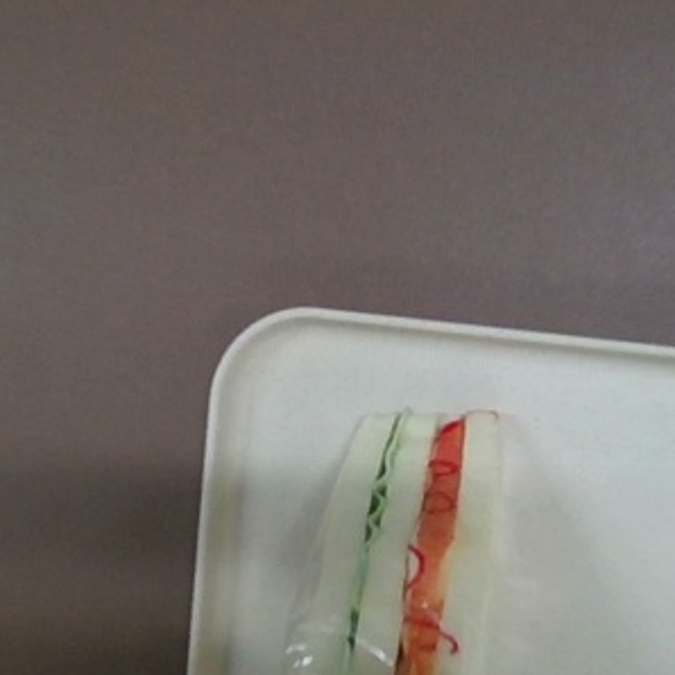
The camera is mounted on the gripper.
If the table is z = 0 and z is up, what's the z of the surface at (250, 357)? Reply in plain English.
Its height is 0 millimeters.
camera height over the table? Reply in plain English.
It's 303 millimeters up.
